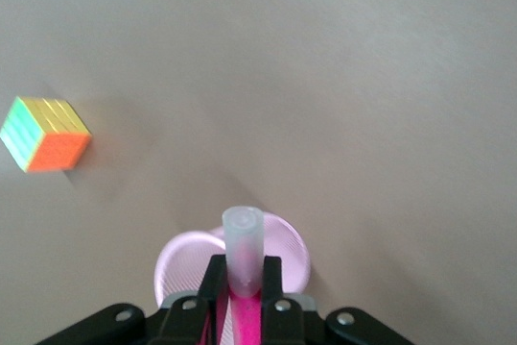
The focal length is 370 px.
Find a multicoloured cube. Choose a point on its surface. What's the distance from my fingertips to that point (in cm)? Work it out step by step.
Where the fingertips would meet: pixel (244, 293), depth ≈ 16.4 cm
Multicoloured cube: pixel (45, 135), depth ≈ 39.7 cm
Forward = object depth - fingertip depth = 39.7 - 16.4 = 23.3 cm
Right of the fingertips ≈ -22.9 cm
Down from the fingertips ≈ -8.2 cm
Distance = sqrt(forward^2 + right^2 + down^2) = sqrt(23.3^2 + (-22.9)^2 + (-8.2)^2) = 33.7 cm
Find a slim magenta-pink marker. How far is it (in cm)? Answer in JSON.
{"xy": [242, 302], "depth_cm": 15.5}
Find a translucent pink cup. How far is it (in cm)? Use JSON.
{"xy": [180, 263], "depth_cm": 29.2}
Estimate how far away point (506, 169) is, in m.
0.253
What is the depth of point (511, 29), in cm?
24.8
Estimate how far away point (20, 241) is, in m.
0.519
